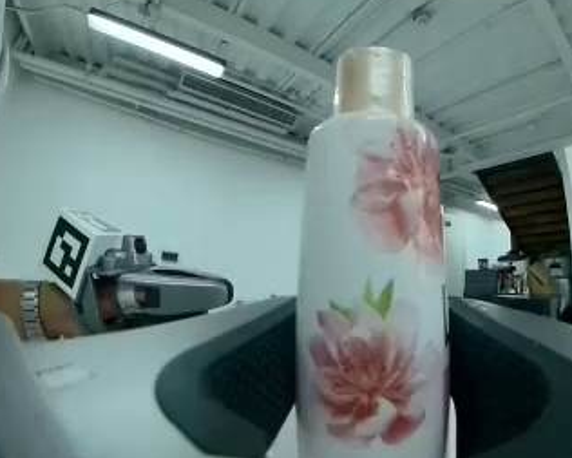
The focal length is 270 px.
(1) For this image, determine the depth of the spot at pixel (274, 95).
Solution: 2.64 m
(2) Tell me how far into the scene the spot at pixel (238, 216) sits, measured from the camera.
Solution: 3.52 m
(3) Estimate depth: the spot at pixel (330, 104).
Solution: 2.80 m
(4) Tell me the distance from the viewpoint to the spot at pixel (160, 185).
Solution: 3.19 m
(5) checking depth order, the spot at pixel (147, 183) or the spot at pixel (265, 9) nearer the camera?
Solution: the spot at pixel (265, 9)
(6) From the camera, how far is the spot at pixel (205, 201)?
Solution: 3.39 m
